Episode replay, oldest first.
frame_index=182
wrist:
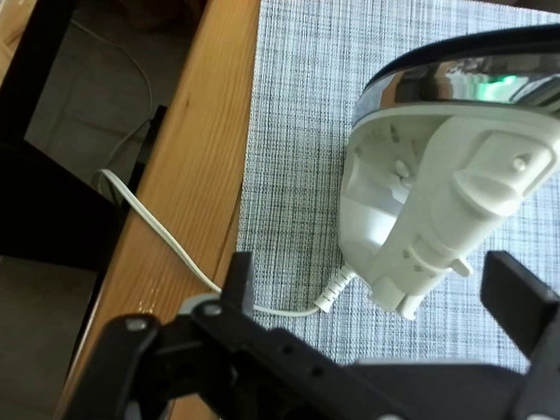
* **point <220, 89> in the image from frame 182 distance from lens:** 38 centimeters
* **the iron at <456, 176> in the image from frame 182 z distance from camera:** 18 centimeters
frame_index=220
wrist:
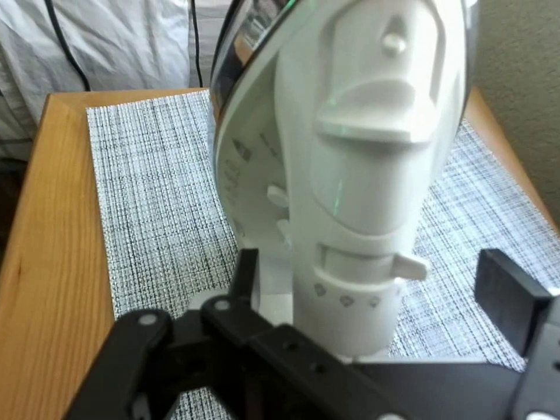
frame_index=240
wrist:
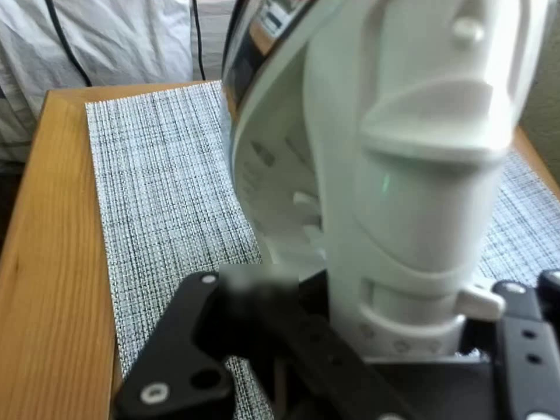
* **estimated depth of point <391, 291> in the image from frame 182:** 22 centimeters
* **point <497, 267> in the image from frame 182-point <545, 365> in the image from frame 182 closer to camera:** point <545, 365> in the image from frame 182
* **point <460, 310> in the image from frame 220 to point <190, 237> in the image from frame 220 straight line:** 20 centimeters
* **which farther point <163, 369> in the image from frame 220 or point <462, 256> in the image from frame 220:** point <462, 256> in the image from frame 220
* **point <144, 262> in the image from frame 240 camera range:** 28 centimeters
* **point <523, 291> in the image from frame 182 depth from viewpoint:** 13 centimeters
